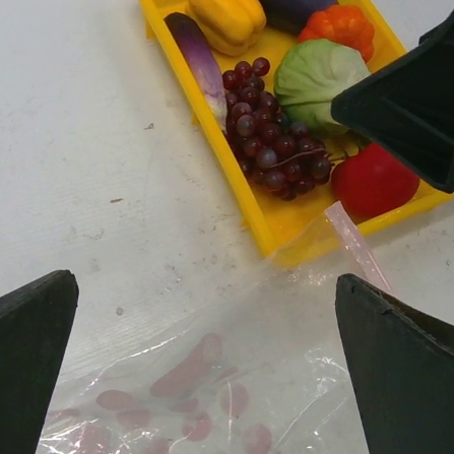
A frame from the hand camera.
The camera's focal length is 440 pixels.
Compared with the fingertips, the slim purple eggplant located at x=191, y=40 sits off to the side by 1.1 inches left.
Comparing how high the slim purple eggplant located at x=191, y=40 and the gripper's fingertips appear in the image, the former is higher.
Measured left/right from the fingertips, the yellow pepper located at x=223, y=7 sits 0.2 inches right.
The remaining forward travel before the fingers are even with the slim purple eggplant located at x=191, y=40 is 14.0 inches.
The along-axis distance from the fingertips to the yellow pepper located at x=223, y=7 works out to 15.4 inches.
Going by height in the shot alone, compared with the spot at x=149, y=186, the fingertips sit lower.
